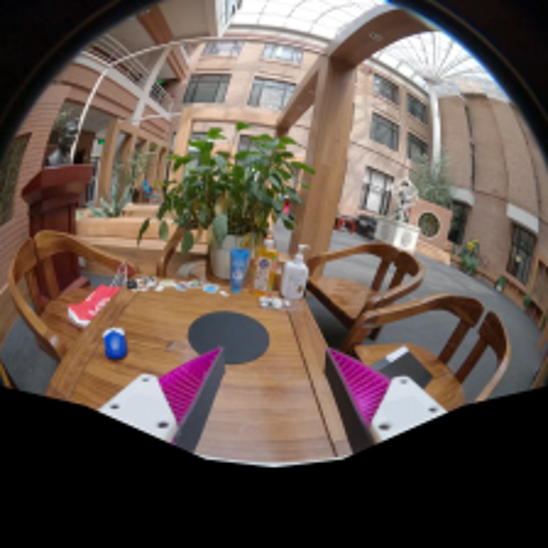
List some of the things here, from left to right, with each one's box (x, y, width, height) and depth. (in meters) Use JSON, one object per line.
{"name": "blue computer mouse", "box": [103, 328, 24, 32], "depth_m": 0.347}
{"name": "wooden chair", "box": [157, 228, 51, 48], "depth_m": 1.156}
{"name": "black round placemat", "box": [188, 311, 81, 54], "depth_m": 0.529}
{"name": "blue tube", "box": [230, 247, 20, 47], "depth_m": 0.714}
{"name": "amber plastic bottle", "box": [252, 235, 27, 61], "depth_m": 0.715}
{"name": "white pump bottle", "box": [281, 245, 27, 53], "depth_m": 0.751}
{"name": "wooden chair", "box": [308, 242, 115, 91], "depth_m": 1.196}
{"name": "black notebook", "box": [372, 347, 61, 42], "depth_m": 0.700}

